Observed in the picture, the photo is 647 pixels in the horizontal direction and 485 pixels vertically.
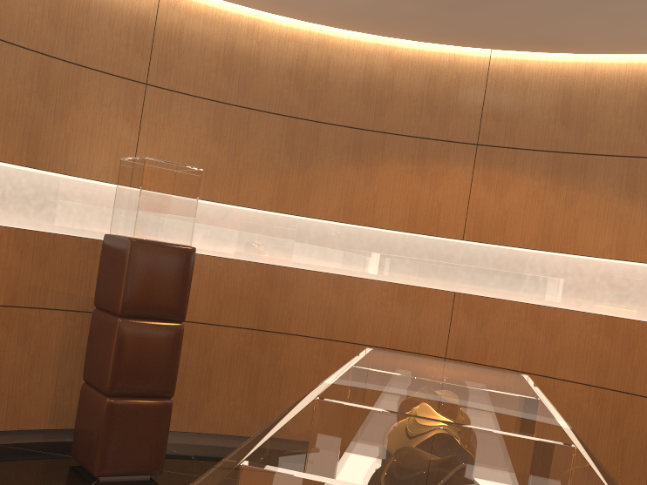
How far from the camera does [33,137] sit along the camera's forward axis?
5.00 metres

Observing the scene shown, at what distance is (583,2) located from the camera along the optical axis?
4.76 meters

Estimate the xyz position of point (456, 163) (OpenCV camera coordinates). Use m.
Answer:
(1.03, -0.61, 6.04)

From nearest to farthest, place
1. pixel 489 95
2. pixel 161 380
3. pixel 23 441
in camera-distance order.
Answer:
pixel 161 380 < pixel 23 441 < pixel 489 95

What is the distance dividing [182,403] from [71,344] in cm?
97

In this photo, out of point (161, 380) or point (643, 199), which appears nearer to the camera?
point (161, 380)

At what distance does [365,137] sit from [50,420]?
3.13m

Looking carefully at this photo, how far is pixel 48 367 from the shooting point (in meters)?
5.20

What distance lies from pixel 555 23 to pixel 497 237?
5.29ft

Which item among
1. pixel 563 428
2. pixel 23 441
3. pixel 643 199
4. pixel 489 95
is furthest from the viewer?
pixel 489 95

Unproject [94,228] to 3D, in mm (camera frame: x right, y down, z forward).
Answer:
(-1599, -98, 5343)

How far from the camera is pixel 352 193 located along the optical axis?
6054 mm

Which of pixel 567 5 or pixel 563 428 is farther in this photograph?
pixel 567 5

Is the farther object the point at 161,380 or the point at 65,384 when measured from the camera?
the point at 65,384

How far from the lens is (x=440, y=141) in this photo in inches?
239

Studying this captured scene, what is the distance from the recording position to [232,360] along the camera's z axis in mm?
5875

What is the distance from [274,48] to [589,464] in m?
4.95

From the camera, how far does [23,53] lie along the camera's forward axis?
490 cm

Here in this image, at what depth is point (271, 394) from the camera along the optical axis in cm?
595

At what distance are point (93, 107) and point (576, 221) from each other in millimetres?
3556

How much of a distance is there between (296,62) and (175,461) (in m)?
3.10

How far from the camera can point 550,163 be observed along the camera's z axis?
586 centimetres

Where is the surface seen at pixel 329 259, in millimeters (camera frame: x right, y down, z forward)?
(43, 136, 6033)
